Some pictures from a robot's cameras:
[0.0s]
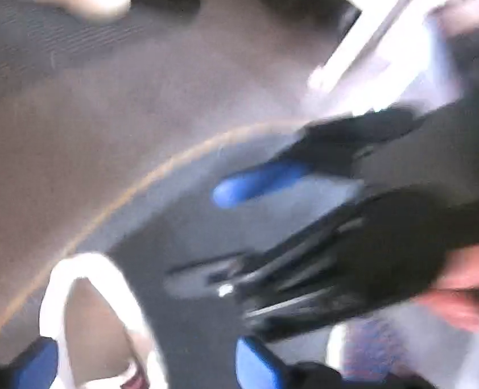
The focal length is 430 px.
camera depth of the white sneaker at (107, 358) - 353 mm.
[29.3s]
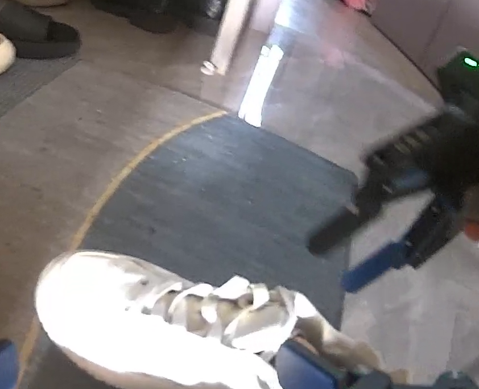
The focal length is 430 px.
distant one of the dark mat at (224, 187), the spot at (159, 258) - The dark mat at (224, 187).
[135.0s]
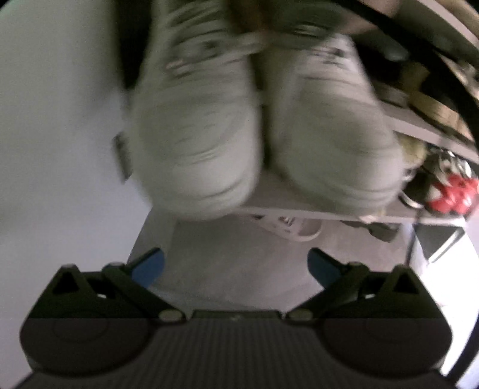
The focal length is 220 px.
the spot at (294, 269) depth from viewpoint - 465 mm.
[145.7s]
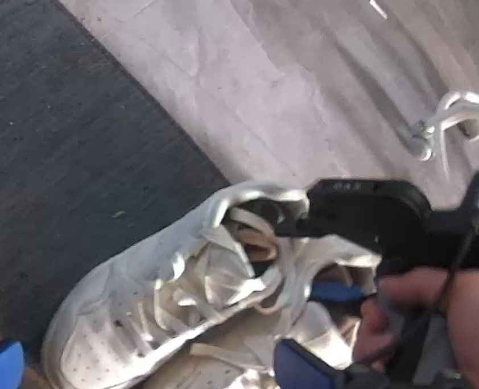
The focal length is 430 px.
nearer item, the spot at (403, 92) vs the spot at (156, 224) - The spot at (156, 224).
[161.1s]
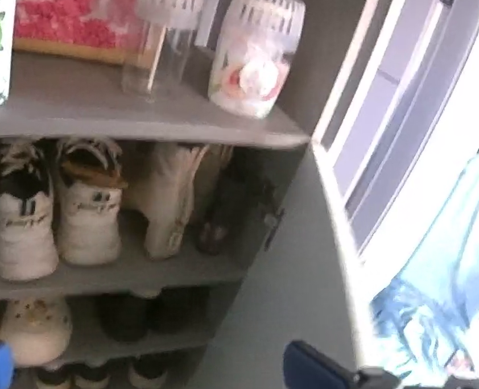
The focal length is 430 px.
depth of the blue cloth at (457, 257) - 1227 mm.
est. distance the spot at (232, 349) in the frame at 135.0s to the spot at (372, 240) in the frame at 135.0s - 612 mm.
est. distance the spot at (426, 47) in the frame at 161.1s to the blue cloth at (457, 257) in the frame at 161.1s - 639 mm.
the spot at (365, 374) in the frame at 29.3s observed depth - 93 mm.
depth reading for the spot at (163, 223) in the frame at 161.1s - 567 mm.
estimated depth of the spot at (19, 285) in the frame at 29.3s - 346 mm.
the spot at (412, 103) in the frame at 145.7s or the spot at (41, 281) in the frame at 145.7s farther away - The spot at (412, 103) in the frame at 145.7s.
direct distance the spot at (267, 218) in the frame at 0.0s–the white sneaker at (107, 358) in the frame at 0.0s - 255 mm.
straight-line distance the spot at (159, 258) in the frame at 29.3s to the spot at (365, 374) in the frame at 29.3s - 345 mm.
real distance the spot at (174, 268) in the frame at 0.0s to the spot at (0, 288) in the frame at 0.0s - 179 mm.
